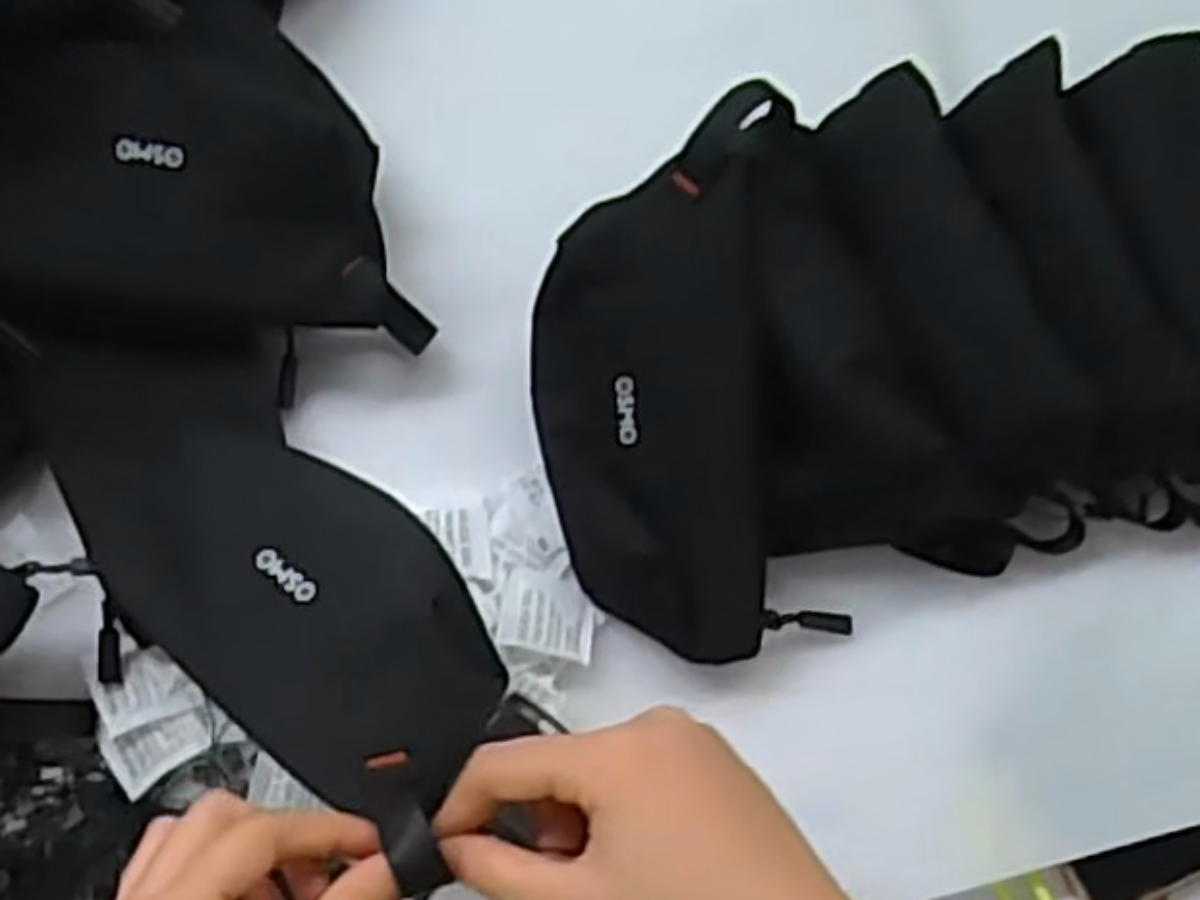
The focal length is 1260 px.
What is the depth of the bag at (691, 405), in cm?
50.4
